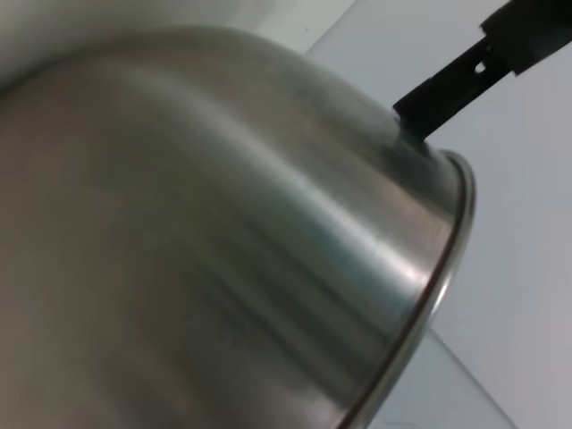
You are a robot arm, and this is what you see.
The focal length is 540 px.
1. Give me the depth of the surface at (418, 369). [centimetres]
Roughly 73.4 cm from the viewpoint.
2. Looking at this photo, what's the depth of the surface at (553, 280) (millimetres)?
About 683 mm from the camera.
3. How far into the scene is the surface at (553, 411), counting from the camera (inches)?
It's 29.4 in away.
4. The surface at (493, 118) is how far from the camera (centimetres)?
Its depth is about 63.5 cm.
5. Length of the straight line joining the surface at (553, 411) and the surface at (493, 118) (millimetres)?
approx 416 mm
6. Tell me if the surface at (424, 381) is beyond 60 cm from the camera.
Yes.
